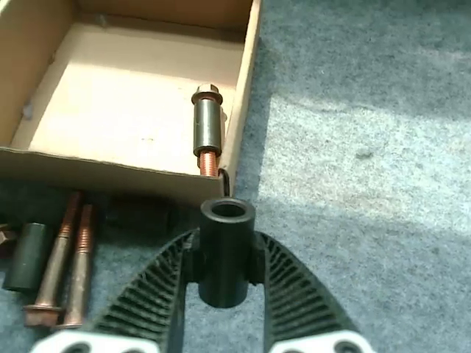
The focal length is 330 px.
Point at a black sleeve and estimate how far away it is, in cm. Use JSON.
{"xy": [226, 220], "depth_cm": 10.0}
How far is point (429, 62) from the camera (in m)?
0.256
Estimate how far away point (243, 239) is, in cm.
10.4
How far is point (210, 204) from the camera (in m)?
0.110
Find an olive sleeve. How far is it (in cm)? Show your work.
Pixel: (22, 257)
Edge pixels: (19, 291), (40, 223)
Apparent span = sqrt((40 - 19)^2 + (291 - 223)^2) = 71 px
True span ≈ 3.5 cm
Distance = focal length * true span / apparent span = 330 * 3.5 / 71 = 16.3 cm
